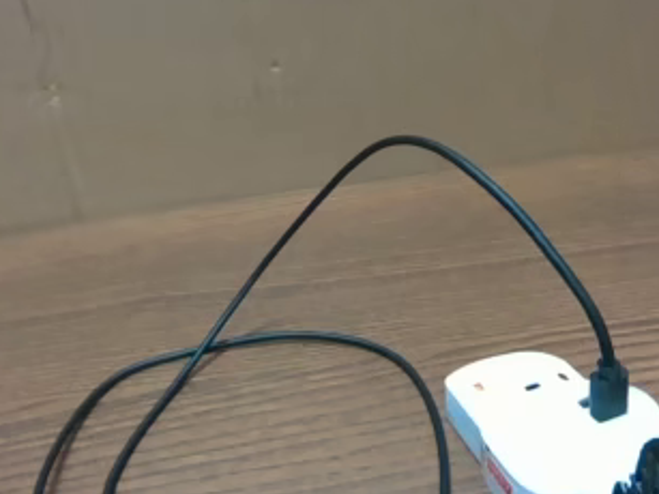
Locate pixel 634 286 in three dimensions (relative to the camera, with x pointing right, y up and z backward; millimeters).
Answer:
(193, -25, -453)

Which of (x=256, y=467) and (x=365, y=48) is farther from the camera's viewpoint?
(x=365, y=48)

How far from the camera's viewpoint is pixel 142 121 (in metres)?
0.598

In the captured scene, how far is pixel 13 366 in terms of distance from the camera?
0.442 meters

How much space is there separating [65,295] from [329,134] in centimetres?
26.2

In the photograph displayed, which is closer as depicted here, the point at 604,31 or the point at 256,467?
the point at 256,467

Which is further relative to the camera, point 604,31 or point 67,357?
point 604,31

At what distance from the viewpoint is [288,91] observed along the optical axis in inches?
23.57

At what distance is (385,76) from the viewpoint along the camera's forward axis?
1.971ft

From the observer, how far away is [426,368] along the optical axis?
40.2 cm

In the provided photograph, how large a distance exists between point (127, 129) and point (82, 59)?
0.230 ft

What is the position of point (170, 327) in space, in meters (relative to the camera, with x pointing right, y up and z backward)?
(-0.107, -0.053, -0.464)

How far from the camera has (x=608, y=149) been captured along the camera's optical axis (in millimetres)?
649

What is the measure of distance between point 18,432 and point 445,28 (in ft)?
1.461

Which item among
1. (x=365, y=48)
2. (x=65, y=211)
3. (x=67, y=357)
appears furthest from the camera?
(x=65, y=211)

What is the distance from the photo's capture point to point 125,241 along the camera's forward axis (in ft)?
1.916

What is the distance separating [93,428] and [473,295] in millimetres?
248

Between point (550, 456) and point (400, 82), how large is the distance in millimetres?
402

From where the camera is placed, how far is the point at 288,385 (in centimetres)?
40.2

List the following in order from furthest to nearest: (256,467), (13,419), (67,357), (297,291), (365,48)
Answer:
(365,48), (297,291), (67,357), (13,419), (256,467)

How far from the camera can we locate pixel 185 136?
60.8 centimetres

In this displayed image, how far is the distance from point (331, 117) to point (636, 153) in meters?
0.278

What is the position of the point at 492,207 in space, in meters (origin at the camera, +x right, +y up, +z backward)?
(0.131, 0.033, -0.571)
